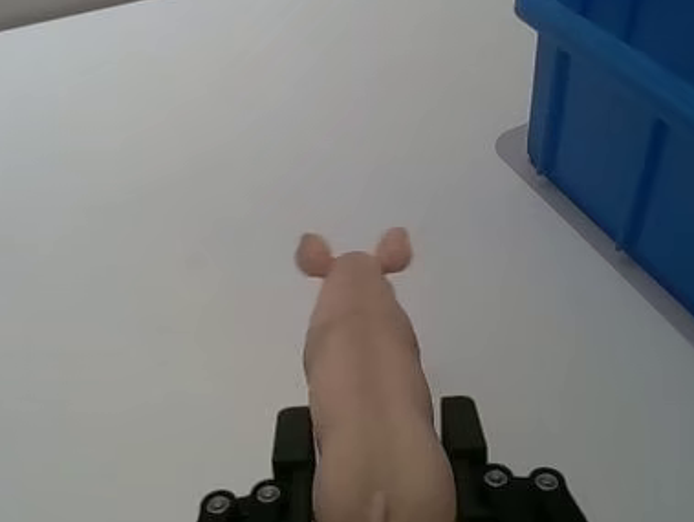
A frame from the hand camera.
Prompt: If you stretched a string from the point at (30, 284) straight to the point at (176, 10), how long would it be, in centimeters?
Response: Straight line: 19.4 centimeters.

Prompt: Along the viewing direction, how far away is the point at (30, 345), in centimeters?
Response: The depth is 22.3 centimeters.

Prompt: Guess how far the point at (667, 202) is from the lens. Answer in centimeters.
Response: 21.0 centimeters or so.

